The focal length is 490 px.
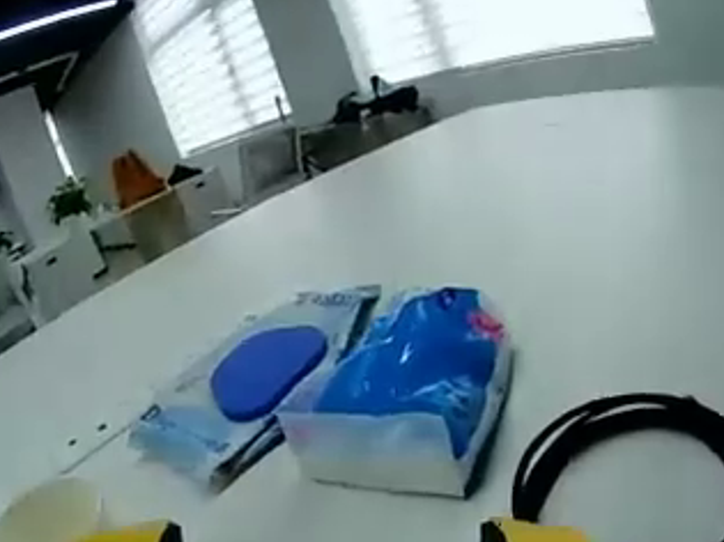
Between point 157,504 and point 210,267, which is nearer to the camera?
point 157,504

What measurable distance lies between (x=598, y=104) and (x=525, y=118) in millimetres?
236

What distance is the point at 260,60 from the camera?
10.590 feet

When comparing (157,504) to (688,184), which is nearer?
(157,504)

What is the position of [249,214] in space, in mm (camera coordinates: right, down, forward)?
(-263, -133, 1117)

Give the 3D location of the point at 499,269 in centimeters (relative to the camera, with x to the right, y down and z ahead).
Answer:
(13.3, -0.2, 45.6)

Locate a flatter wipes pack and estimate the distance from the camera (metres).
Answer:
(247, 375), 0.370 metres

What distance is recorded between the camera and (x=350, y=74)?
9.133ft

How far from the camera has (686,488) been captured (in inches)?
6.92

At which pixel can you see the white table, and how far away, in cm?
(651,223), 44.4 cm

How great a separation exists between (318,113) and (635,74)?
6.450 ft

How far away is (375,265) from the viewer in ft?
1.832

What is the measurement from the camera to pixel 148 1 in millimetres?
3677

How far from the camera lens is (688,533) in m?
0.153

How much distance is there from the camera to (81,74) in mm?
4876

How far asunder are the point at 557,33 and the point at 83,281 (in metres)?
3.005

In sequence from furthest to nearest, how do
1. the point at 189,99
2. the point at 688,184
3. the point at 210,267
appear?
the point at 189,99 > the point at 210,267 > the point at 688,184

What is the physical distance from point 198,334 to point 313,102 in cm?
278.5

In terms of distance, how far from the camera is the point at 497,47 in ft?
7.236
